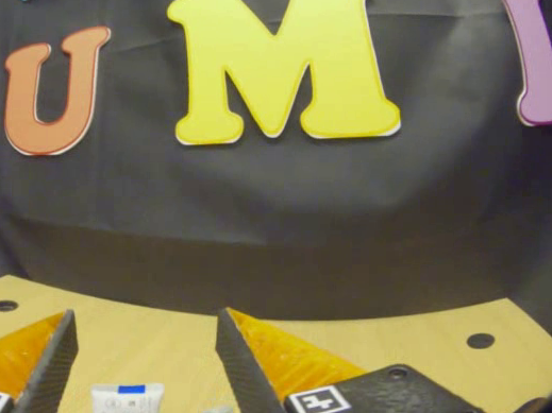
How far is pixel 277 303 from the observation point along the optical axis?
0.563 meters

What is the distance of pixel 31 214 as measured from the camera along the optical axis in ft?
1.914

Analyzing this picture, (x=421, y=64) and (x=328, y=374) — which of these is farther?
(x=421, y=64)

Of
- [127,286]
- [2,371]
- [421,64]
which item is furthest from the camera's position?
[127,286]

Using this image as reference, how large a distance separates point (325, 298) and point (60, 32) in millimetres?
796

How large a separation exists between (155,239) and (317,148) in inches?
12.22

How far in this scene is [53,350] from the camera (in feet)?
0.310

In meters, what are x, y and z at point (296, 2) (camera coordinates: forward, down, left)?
(0.456, -0.355, -0.061)

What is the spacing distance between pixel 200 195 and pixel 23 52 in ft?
1.901

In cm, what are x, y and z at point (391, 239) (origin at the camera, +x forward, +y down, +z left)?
(50.4, 6.0, -18.2)

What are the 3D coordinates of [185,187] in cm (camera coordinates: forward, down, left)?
(52.5, -3.4, 14.2)

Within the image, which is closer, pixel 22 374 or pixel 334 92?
pixel 22 374

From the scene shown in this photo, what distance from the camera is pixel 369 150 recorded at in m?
0.480

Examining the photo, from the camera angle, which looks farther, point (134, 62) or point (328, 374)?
point (134, 62)

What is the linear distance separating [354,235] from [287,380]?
427 millimetres

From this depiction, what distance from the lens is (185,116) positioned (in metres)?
0.510

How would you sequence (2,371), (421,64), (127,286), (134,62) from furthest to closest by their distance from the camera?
(127,286)
(134,62)
(421,64)
(2,371)

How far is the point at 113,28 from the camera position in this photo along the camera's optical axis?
0.510m

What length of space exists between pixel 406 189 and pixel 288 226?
0.617 ft

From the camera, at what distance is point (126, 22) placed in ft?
1.655

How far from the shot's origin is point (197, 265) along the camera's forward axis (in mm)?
553

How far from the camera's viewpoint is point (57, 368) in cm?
9.4

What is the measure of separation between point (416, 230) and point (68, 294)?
0.691 m
